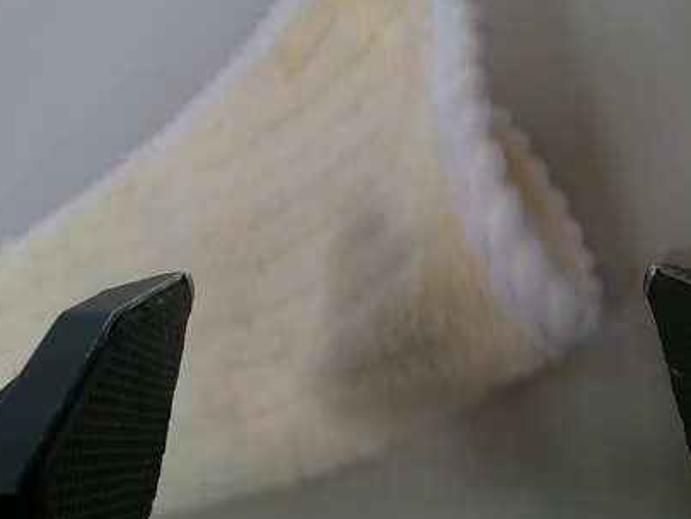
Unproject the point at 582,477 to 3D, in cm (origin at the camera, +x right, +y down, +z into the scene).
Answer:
(3.5, 3.2, 9.9)

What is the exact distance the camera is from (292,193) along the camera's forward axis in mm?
134

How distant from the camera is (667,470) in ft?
0.30

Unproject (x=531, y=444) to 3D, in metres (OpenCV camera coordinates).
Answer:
(0.028, 0.028, 0.103)

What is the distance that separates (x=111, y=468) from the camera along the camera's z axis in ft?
0.24

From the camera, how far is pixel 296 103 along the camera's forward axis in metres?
0.14

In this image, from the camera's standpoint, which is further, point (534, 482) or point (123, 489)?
point (534, 482)

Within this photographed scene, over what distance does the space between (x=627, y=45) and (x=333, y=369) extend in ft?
0.25

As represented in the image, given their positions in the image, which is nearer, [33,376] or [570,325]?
[33,376]

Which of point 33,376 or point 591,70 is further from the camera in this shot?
point 591,70

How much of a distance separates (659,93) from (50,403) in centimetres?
9.9

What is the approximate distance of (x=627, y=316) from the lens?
0.10m

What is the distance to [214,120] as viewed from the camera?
0.16 m

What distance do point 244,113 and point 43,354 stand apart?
93 mm

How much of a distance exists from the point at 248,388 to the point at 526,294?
60 millimetres

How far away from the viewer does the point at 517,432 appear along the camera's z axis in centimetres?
10.4

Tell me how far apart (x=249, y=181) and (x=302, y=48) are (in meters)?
0.03

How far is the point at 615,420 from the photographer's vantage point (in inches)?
3.86

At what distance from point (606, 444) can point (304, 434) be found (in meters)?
0.05

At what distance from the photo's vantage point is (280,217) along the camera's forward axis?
0.441 feet

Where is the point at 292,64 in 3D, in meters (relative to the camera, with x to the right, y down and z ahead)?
(-0.011, -0.043, 0.145)
